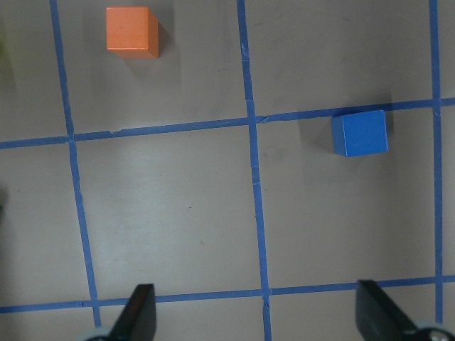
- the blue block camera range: 0.383 m
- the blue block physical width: 0.062 m
